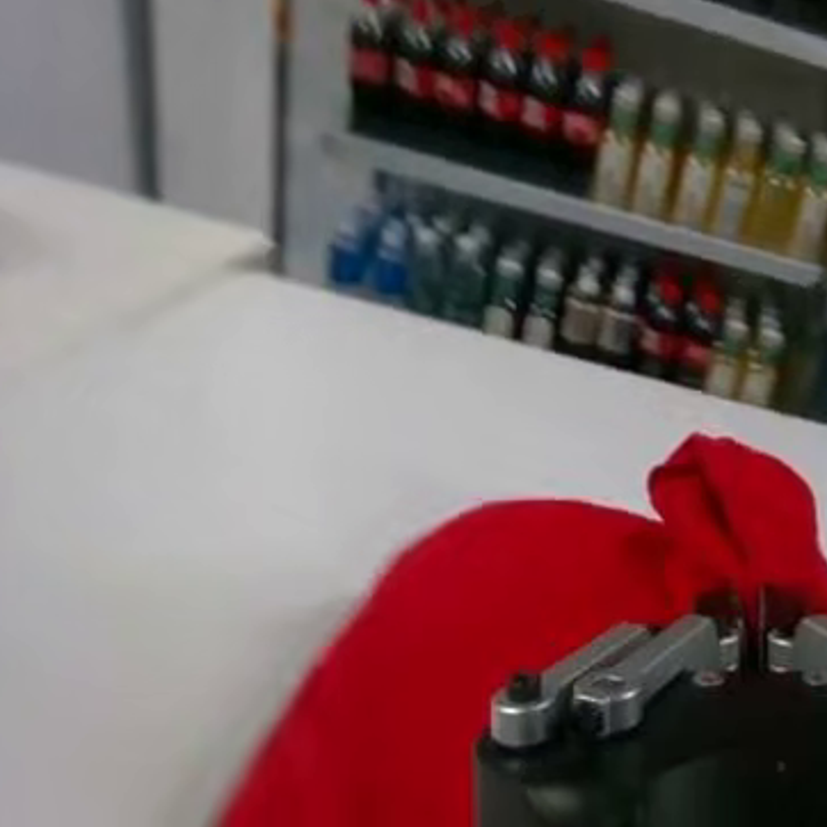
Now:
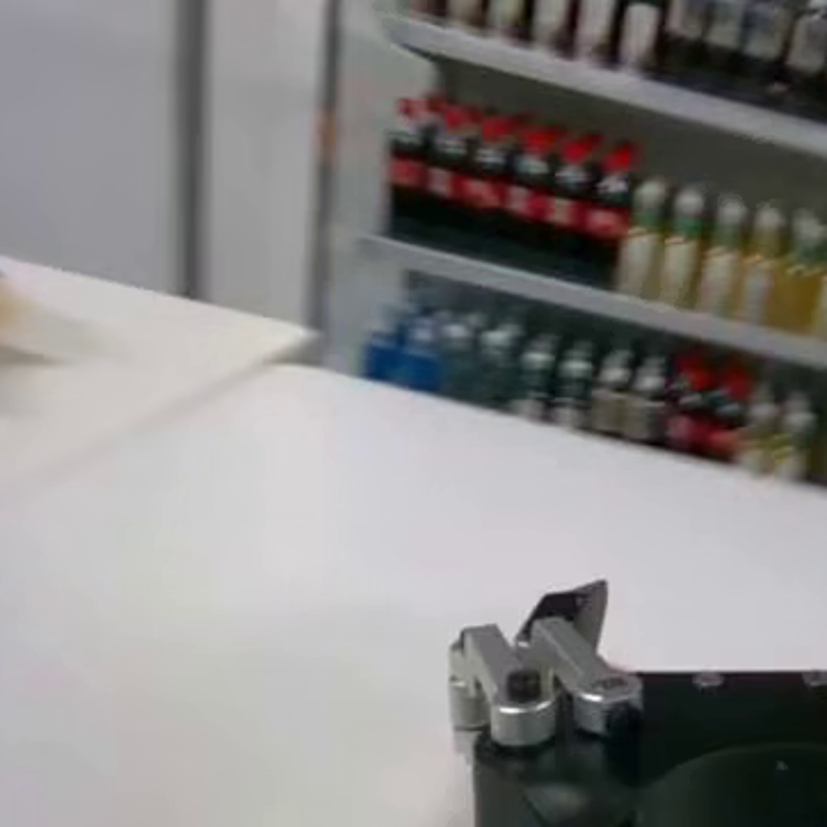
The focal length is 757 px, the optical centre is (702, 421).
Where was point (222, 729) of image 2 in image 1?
[181, 634]
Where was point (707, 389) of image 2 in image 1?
[680, 304]
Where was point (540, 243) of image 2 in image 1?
[512, 146]
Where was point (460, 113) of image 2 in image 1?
[427, 0]
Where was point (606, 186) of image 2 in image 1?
[581, 87]
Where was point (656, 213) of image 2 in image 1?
[633, 119]
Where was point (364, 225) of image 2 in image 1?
[328, 119]
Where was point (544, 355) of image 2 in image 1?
[515, 263]
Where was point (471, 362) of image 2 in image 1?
[441, 268]
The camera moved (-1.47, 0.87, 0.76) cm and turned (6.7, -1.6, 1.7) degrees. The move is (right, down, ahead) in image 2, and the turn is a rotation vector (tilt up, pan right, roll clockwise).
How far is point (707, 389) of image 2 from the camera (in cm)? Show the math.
In image 1: (680, 304)
Lens distortion: small
With the camera's turn undone = (680, 304) rotated by (-6.7, 1.6, -1.7) degrees = (699, 394)
Shift in x = 699 - 707 = -8 px, too small to triangulate
Depth ≈ 146.4 cm
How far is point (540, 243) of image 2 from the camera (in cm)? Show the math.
In image 1: (512, 146)
Lens distortion: small
With the camera's turn undone = (512, 146) rotated by (-6.7, 1.6, -1.7) degrees = (534, 249)
Shift in x = 534 - 540 = -6 px, too small to triangulate
Depth ≈ 136.1 cm
